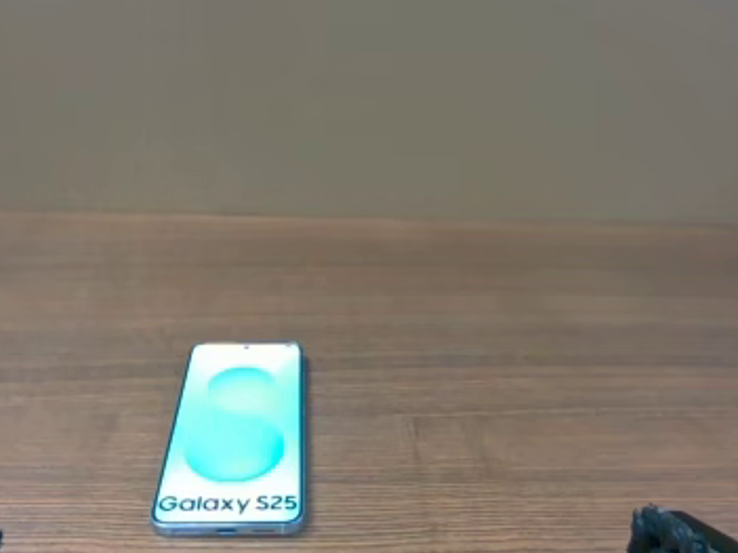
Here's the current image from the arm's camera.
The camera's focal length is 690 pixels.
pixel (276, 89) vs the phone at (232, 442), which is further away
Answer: Pixel (276, 89)
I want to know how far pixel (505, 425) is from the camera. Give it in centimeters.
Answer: 38.3 cm
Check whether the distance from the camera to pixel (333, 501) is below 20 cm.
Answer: No
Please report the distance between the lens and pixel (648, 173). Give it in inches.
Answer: 25.3 in
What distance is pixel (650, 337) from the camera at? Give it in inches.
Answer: 18.8 in
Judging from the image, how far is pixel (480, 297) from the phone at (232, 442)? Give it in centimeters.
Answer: 23.6 cm
